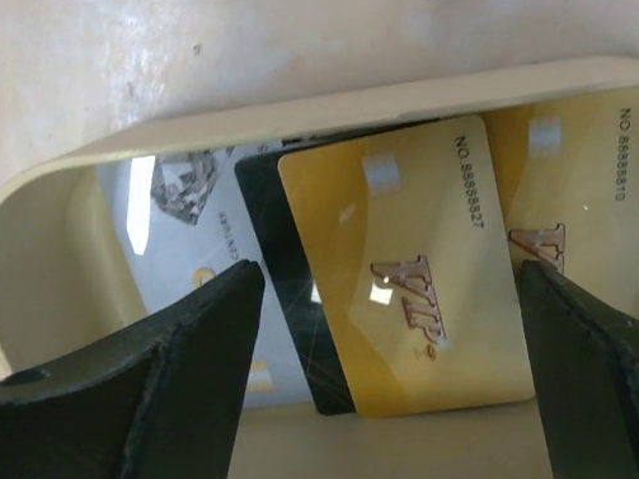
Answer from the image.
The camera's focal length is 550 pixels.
### Working left-to-right across the frame, which of the yellow card located at column 567, row 142 and the yellow-orange VIP card located at column 391, row 192 gets handled last, the yellow-orange VIP card located at column 391, row 192 or the yellow card located at column 567, row 142?
the yellow card

### For someone being photographed and looking back at this camera, is the credit card located at column 174, row 200 on their left or right?
right

### Suppose the picture is rotated 270 degrees counterclockwise. Is the credit card located at column 174, row 200 then in the top or bottom half?
top

### If a flashlight at the yellow-orange VIP card located at column 391, row 192 were aimed straight at the yellow card located at column 567, row 142, which way across the photo would its beam point, left or right?
right

